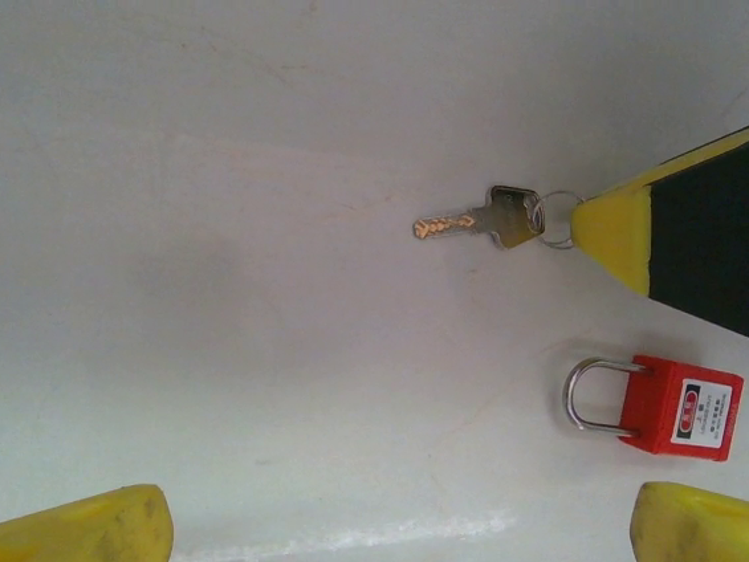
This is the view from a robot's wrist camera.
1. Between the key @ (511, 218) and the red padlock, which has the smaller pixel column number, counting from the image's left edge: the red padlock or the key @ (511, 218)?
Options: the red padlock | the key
the key
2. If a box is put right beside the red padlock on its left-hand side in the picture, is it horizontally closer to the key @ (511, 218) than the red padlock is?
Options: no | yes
yes
